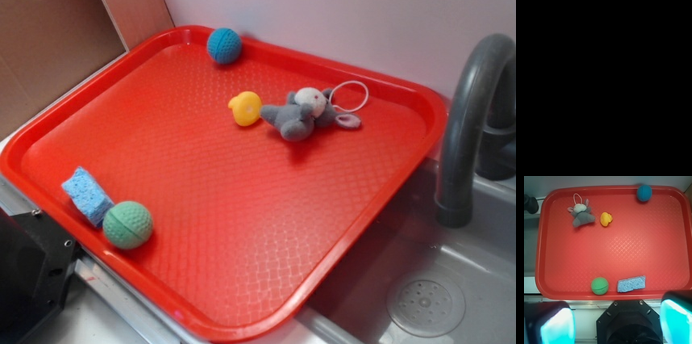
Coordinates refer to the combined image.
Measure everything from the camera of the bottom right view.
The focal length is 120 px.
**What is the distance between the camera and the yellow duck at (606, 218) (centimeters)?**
28.8 centimeters from the camera.

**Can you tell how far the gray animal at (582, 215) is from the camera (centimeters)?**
Maybe 27.4 centimeters.

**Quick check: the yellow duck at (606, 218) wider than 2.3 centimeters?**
Yep

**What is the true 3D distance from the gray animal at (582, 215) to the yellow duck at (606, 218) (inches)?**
Estimated: 2.3 inches.

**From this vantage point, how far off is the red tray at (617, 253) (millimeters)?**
Its depth is about 301 millimeters.

